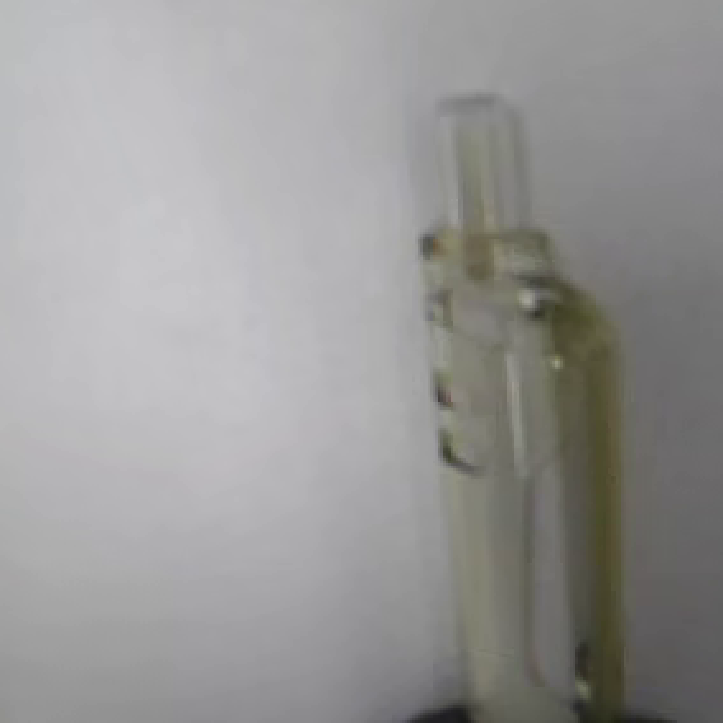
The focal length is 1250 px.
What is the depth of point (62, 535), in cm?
10.7
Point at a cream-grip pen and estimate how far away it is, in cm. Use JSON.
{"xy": [528, 395], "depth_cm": 9.7}
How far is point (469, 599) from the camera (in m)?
0.105
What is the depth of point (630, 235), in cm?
10.0
